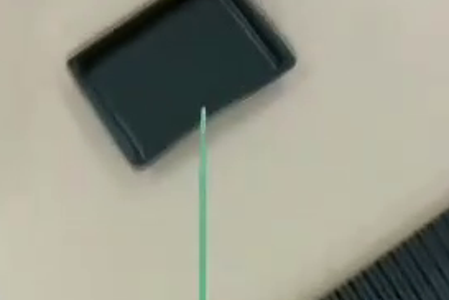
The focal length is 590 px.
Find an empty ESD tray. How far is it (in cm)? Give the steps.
Location: (180, 63)
Edges: (145, 9), (214, 112)
Size in the image = √((214 - 145)² + (112 - 9)²) = 124 px
Physical size ≈ 12.8 cm
Depth = focal length × physical size / size in the image = 590 × 12.8 / 124 = 60.9 cm
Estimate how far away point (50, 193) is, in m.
0.596
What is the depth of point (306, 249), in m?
0.567
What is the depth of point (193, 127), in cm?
57.1
